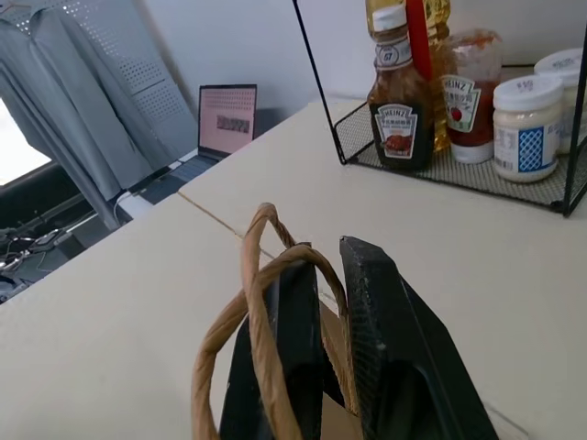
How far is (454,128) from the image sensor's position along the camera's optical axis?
16.73 inches

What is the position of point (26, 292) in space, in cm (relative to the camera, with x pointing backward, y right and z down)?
(-58.8, -42.9, 11.7)

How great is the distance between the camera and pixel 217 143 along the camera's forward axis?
3.722 ft

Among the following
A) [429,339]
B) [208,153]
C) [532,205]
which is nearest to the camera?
[429,339]

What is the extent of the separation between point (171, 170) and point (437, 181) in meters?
0.963

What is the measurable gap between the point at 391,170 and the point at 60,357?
469mm

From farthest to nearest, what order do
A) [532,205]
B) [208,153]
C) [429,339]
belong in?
[208,153], [532,205], [429,339]

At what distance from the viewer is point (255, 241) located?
0.274 feet

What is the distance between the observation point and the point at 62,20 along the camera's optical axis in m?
1.221

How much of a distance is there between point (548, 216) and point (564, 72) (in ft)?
0.444

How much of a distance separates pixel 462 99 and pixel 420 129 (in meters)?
0.053

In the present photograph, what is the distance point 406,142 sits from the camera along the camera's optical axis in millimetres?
437

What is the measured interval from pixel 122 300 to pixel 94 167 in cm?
101.9

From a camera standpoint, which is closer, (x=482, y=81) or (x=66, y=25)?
(x=482, y=81)

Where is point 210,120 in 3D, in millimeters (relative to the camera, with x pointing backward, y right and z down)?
(-1159, -251, -322)

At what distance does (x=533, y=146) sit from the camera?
0.346 m

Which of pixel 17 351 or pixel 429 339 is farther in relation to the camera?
pixel 17 351

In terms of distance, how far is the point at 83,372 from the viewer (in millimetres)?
390

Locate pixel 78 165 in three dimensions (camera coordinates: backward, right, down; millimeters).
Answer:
(-1338, -782, -207)

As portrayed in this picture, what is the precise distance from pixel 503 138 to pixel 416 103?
9.8 cm

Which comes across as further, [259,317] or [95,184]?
[95,184]

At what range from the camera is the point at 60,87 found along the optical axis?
124.8 centimetres

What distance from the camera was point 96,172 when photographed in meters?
1.320
